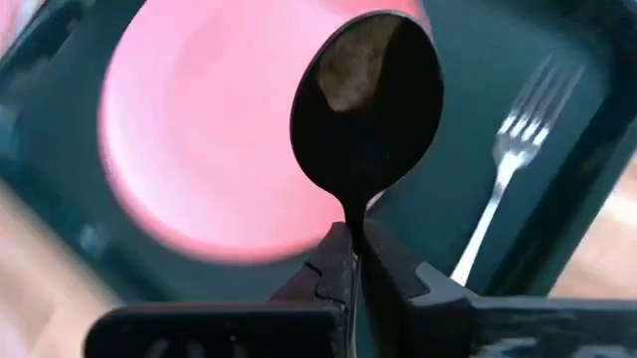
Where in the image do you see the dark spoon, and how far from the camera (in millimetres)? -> (x=368, y=99), 93 mm
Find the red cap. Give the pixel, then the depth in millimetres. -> I can't spot any red cap.
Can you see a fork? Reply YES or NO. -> YES.
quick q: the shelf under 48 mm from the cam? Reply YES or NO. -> I'd need a view that shows the shelf, and this one doesn't.
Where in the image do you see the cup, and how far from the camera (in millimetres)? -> I can't tell, because I don't see any cup.
